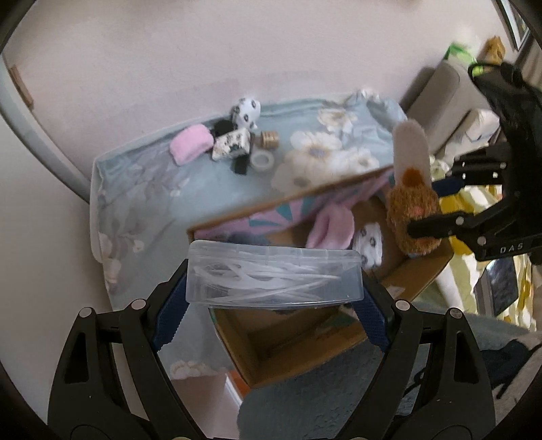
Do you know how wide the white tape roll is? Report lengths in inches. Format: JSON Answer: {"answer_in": 1.6}
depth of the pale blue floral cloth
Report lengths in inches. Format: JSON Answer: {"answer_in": 12.0}
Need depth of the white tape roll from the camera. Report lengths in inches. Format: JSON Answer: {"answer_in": 13.7}
